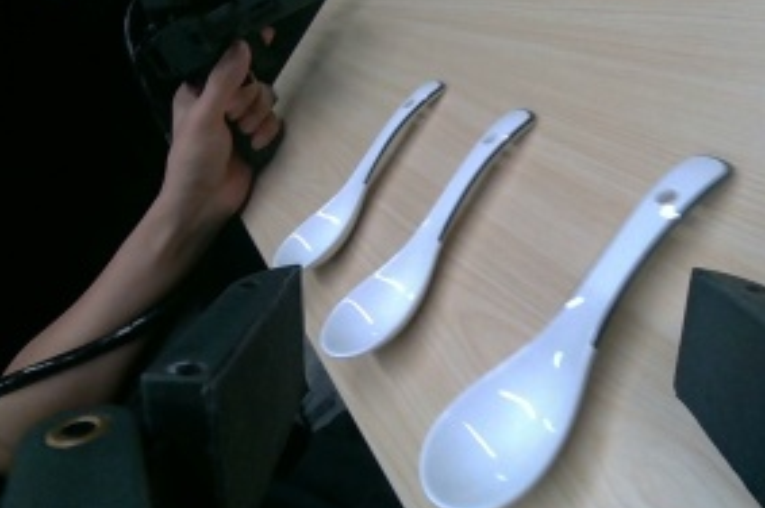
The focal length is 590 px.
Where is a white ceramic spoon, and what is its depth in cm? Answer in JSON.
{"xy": [317, 239], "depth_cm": 32.0}
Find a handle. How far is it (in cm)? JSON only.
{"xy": [698, 171], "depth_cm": 17.8}
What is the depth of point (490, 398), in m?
0.19
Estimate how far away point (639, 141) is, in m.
0.21
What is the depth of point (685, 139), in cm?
19.4
